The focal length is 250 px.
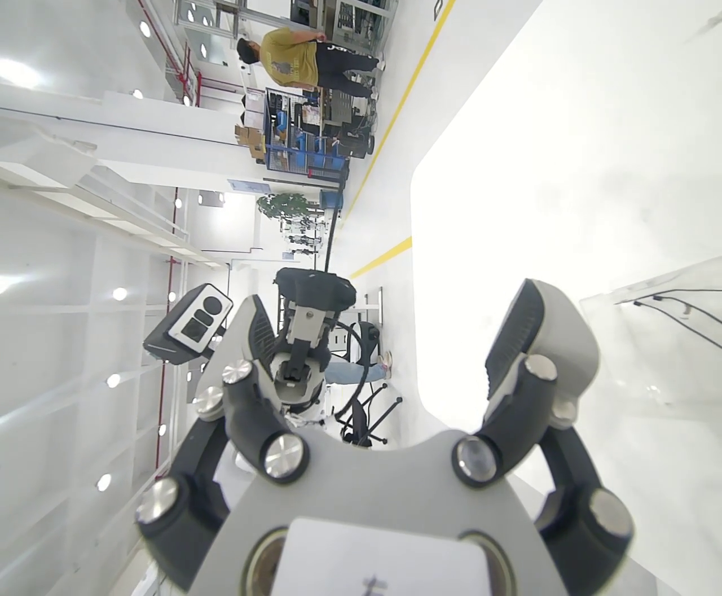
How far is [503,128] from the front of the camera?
364 mm

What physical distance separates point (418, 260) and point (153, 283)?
22.472 feet

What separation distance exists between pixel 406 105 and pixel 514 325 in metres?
2.98

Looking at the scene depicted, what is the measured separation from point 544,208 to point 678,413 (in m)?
0.22

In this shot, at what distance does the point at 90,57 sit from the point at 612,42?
6.17m

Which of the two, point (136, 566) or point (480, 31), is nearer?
point (480, 31)

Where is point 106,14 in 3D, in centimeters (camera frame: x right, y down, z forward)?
(-423.7, -404.3, 377.3)

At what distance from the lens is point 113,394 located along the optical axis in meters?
4.19

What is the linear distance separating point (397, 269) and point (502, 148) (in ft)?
7.28

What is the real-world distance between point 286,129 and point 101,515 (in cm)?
688.0

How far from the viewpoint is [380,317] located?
9.961 ft

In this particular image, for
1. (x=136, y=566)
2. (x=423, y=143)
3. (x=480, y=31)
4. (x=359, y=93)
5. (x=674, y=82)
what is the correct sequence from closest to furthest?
(x=674, y=82) → (x=480, y=31) → (x=423, y=143) → (x=359, y=93) → (x=136, y=566)

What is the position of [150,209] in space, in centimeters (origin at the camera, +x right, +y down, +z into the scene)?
(-468.1, -139.4, 508.2)

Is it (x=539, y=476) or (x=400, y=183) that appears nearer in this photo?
(x=539, y=476)

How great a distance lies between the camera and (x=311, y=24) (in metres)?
3.19

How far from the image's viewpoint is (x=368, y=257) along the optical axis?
360.8 centimetres

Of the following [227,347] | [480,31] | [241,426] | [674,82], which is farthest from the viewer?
[480,31]

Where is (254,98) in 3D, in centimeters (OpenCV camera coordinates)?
(-231.1, -323.9, 451.9)

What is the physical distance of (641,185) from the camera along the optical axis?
8.41 inches

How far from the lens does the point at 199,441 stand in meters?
0.07

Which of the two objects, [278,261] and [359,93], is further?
[278,261]

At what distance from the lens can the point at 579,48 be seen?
0.27m

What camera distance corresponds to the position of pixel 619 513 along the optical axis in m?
0.06
